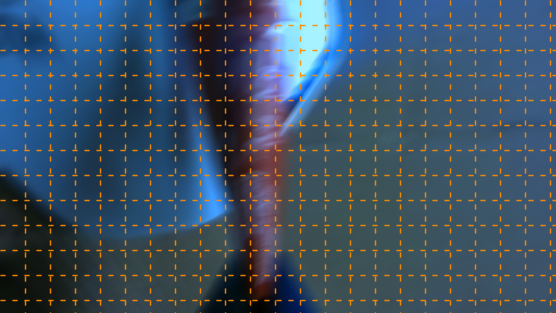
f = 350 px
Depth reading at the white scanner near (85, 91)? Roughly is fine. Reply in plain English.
It's 3 in away.
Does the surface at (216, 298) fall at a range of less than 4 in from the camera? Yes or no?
yes
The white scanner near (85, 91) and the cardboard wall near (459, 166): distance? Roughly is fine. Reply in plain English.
That's roughly 10 in.
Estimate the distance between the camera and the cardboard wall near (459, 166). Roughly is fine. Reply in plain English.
Approximately 10 in.
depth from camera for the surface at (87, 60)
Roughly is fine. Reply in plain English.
Maybe 3 in.
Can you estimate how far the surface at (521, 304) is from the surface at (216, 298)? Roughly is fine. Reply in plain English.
I get 14 in.
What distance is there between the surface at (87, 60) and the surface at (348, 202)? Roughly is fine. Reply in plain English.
My estimate is 10 in.
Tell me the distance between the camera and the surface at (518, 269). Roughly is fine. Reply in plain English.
I'd say 11 in.
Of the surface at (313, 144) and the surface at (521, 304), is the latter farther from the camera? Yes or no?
yes
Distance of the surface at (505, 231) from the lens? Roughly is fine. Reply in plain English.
Roughly 11 in.
